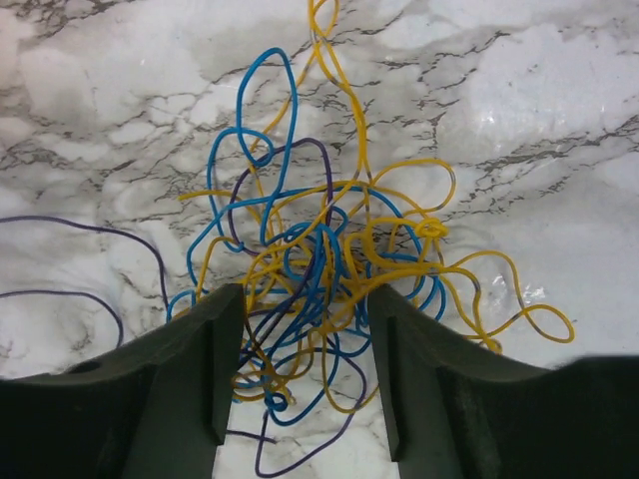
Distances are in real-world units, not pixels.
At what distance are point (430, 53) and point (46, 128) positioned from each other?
18.6 cm

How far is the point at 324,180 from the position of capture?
17.5 cm

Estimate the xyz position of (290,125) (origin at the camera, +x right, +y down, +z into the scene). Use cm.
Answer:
(-1.4, -5.1, 17.2)

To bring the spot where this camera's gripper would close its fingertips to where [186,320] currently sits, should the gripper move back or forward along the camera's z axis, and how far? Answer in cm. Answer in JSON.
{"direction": "back", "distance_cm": 4.5}

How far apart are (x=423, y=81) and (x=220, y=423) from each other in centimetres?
14.6

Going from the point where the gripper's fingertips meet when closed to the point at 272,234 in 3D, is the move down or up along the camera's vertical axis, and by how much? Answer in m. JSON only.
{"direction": "up", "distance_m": 0.023}

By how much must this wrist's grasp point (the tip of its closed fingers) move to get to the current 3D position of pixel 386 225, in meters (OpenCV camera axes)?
(0.035, -0.027, 0.025)

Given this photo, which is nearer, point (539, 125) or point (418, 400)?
point (418, 400)

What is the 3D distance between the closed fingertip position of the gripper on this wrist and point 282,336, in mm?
43

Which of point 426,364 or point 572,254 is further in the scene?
point 572,254

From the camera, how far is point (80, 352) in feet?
0.714

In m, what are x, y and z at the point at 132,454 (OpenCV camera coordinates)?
(-0.032, 0.036, 0.065)

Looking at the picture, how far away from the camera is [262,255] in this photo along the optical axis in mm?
179

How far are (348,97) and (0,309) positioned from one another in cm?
22.6

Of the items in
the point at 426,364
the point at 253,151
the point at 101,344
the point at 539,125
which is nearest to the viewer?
the point at 426,364

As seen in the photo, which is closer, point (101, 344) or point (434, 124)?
point (434, 124)

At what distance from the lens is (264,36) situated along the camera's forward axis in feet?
0.547

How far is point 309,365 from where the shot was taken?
0.194 metres

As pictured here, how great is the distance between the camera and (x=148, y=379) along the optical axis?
70mm

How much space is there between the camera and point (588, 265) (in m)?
0.163

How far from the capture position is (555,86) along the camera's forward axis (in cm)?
15.2

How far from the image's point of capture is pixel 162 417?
2.97 inches

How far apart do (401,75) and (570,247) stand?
0.101 metres

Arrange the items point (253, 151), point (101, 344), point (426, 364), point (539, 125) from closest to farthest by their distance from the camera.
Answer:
point (426, 364), point (539, 125), point (253, 151), point (101, 344)

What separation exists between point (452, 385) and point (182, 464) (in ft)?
0.206

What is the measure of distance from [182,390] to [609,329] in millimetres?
175

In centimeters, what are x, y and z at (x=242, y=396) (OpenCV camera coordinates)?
(-4.0, 7.8, 19.5)
